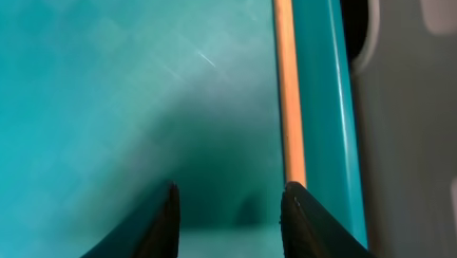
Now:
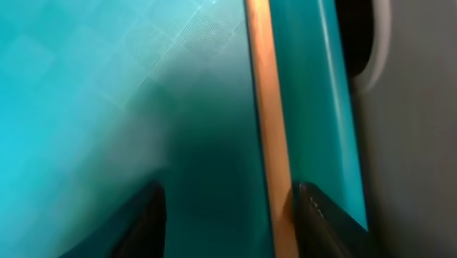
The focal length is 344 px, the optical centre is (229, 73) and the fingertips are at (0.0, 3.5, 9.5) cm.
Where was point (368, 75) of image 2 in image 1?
[363, 56]
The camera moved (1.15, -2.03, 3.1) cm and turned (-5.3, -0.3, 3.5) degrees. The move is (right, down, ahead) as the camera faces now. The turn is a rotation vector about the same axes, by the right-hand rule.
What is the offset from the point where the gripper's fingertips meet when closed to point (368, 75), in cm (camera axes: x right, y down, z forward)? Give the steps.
In image 1: (363, 56)
Lens distortion: small
Without the rotation = (363, 56) rotated by (5.3, 0.3, -3.5) degrees = (364, 15)
Parallax in y = 15 − 75 = -60 px
Pixels from centre = 15 − 73 = -58 px
Depth = (focal length × move down − pixels from centre × move ahead) / parallax = (344 × (-2.03) − (-58) × 3.1) / (-60) = (-698.32 − (-179.8)) / (-60) = -518.52 / (-60) = 8.6 cm
Right of the camera = (x − centre x) × depth / focal length = (368 − 229) × 8.6 / 344 = 3.5 cm
Down from the camera = (y − centre y) × depth / focal length = (75 − 73) × 8.6 / 344 = 0.0 cm
From the fingertips = (right, down, depth) − fingertips = (3.5, 0.0, 8.6) − (0.0, 3.5, 9.5) = (3.5, -3.5, -0.9) cm
Is that point where the fingertips would close? no
